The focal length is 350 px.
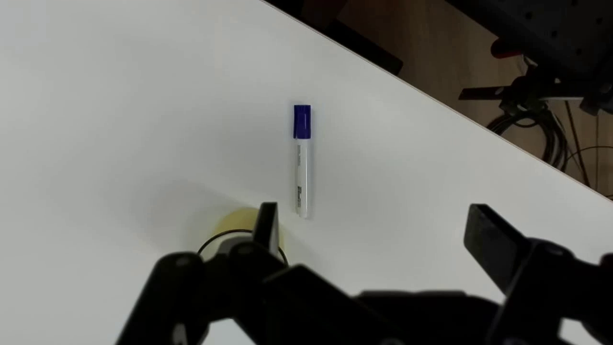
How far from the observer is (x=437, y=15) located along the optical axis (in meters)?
1.16

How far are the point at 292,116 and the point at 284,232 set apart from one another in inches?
5.56

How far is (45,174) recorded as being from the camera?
0.40 m

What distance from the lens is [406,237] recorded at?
445 millimetres

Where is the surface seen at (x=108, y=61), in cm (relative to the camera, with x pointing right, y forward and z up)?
(-21.3, 37.4, 12.1)

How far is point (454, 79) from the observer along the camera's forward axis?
1.21 m

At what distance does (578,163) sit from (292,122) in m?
1.32

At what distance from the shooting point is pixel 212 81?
38.7 centimetres

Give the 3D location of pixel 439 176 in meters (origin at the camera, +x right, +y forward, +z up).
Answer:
(0.161, 0.431, -0.003)

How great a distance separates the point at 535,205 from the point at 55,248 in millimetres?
590

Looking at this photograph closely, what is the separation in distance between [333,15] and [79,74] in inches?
30.25

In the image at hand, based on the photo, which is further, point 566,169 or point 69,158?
point 566,169

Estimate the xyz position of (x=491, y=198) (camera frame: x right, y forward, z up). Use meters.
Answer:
(0.230, 0.442, -0.031)

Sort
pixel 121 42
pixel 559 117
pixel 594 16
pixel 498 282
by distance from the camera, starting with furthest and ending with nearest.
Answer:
pixel 559 117 → pixel 121 42 → pixel 594 16 → pixel 498 282

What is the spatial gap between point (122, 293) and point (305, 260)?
0.23 meters

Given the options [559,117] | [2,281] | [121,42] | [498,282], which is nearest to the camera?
[498,282]

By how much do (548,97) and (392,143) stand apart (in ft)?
0.57

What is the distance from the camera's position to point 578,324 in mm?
483

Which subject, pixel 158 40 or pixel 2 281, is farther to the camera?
pixel 2 281

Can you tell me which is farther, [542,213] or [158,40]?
[542,213]

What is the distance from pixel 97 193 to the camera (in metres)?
0.40

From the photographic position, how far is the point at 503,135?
1.27 meters

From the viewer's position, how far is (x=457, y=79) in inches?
47.49
